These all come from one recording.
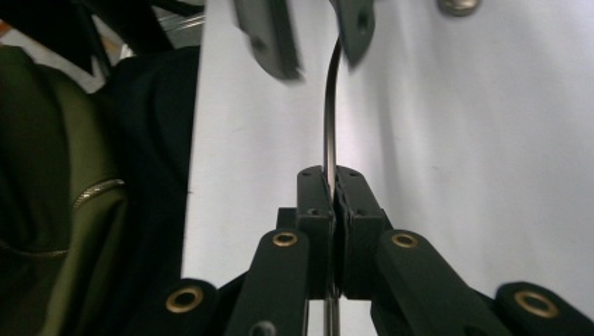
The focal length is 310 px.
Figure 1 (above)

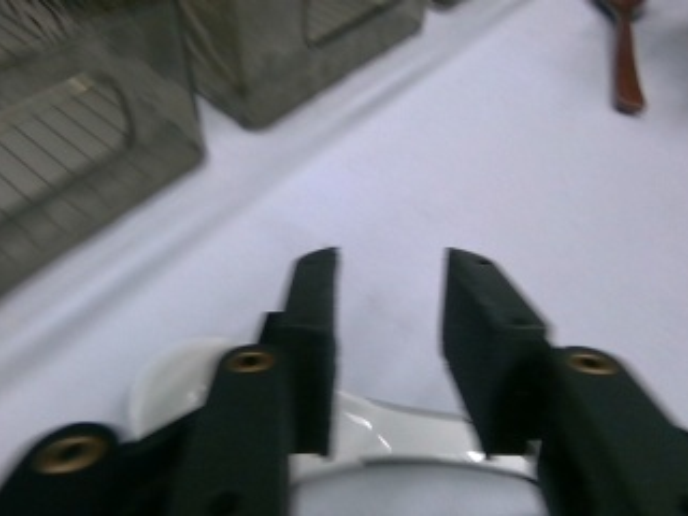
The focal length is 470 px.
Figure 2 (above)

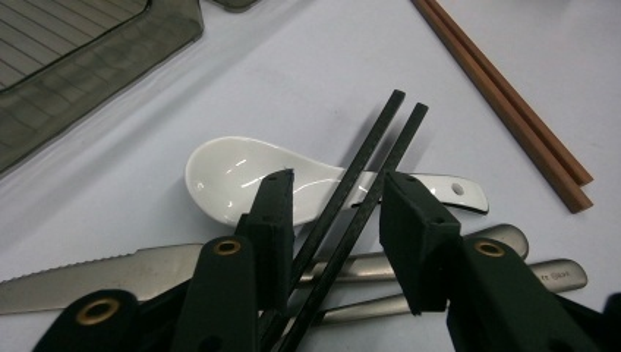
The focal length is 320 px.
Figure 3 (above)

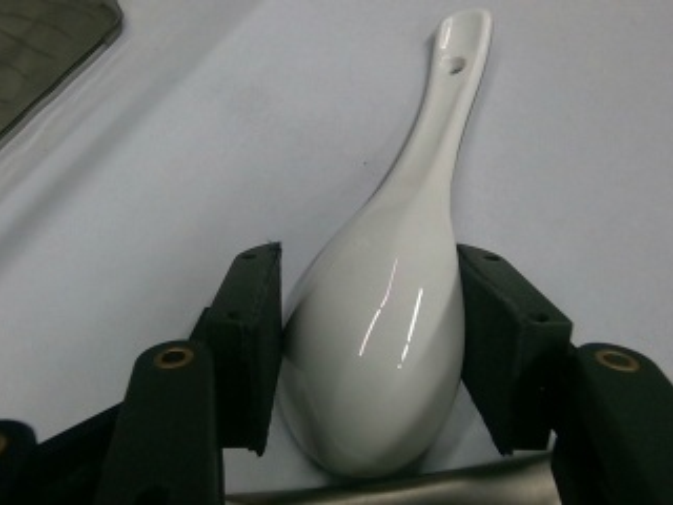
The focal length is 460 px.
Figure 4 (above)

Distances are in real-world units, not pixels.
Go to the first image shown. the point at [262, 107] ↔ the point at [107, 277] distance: 188 mm
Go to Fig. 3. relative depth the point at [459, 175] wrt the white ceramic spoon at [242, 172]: 29 mm
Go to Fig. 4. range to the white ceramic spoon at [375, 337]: 77 mm
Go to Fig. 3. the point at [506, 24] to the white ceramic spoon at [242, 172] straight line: 238 mm
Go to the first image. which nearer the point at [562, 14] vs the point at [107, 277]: The point at [562, 14]
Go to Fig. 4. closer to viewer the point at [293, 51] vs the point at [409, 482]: The point at [409, 482]
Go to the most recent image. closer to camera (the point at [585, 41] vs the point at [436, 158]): The point at [436, 158]
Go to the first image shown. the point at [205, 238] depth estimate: 161 mm
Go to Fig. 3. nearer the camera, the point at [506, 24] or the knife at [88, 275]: The knife at [88, 275]
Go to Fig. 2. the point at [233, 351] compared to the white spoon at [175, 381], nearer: The point at [233, 351]
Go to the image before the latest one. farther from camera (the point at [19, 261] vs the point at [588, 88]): The point at [588, 88]
